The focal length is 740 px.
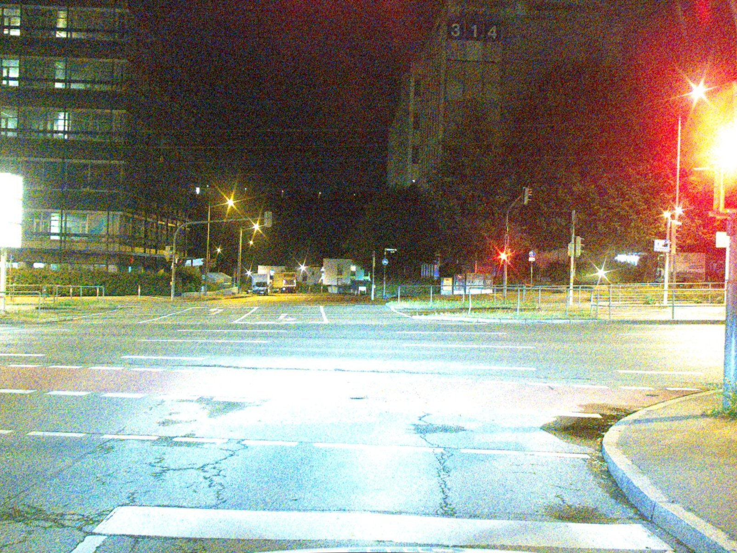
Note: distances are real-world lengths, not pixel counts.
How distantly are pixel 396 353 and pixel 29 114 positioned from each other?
53318 mm

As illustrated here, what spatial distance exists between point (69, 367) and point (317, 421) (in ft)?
19.2

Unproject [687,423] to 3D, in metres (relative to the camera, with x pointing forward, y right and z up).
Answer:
(8.18, 3.51, -1.54)

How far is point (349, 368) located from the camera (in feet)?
42.0

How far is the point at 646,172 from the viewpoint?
1968 inches

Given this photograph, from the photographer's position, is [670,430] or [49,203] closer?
[670,430]

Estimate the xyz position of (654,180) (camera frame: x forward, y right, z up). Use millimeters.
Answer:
(57674, 22193, 7083)

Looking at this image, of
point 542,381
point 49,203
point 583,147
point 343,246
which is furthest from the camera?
point 343,246

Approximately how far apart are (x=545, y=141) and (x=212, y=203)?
30.7 metres

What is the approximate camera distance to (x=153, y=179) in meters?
66.9

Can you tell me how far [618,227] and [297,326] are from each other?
34.9 metres

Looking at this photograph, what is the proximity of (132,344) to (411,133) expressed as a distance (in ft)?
207

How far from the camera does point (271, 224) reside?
173 feet

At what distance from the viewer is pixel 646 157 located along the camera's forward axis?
4973 centimetres

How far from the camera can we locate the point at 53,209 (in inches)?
2322

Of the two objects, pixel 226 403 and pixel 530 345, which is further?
pixel 530 345

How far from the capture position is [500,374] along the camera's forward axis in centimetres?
1252

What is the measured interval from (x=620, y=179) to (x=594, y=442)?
47355 mm

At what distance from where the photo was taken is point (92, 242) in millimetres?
58859

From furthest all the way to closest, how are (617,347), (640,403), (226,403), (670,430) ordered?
1. (617,347)
2. (640,403)
3. (226,403)
4. (670,430)

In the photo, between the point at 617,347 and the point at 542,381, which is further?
the point at 617,347

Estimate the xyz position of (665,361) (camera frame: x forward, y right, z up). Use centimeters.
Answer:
(1462, 584, -159)

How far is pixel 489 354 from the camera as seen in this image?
15.3 m
